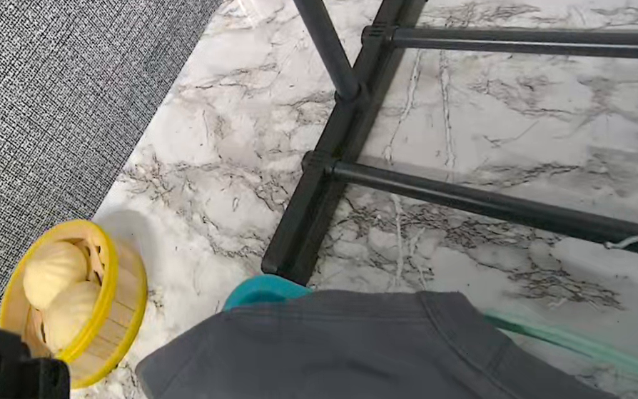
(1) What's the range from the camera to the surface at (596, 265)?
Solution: About 406 millimetres.
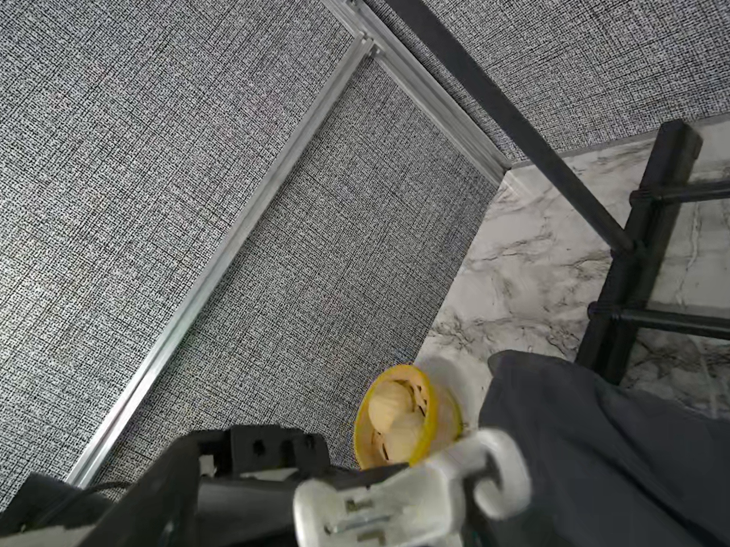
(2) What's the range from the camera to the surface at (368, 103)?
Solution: About 744 millimetres.
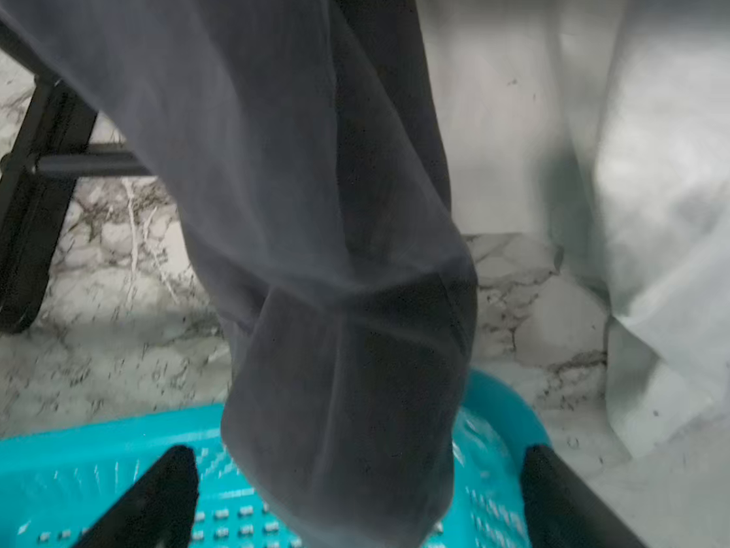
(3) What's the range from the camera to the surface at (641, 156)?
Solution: About 143 millimetres.
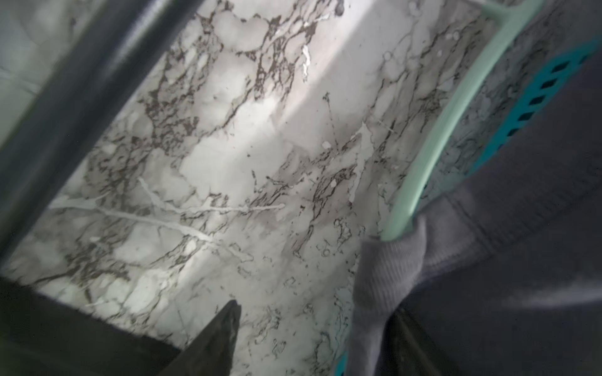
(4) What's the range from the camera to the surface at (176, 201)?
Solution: About 115 millimetres.
